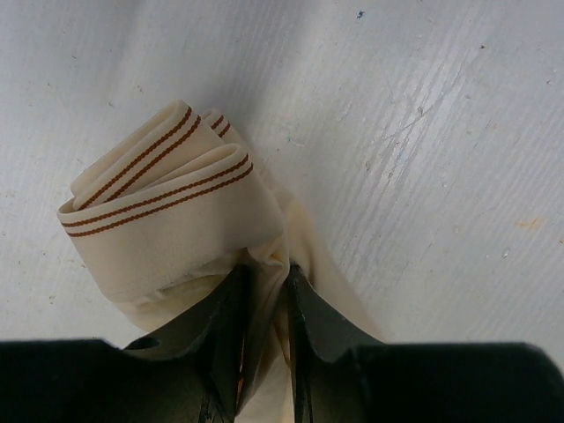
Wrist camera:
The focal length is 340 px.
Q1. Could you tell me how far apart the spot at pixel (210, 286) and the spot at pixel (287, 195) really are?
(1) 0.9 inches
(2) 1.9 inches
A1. (2)

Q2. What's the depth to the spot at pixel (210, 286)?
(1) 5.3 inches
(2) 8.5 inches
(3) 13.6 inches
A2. (1)

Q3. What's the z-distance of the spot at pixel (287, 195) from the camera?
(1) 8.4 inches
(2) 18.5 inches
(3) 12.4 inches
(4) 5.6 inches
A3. (4)

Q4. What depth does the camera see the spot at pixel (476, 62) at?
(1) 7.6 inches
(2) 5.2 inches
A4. (2)

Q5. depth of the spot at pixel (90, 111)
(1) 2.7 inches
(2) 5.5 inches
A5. (2)

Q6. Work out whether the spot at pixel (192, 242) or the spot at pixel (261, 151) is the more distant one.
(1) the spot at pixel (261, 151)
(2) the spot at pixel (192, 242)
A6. (1)

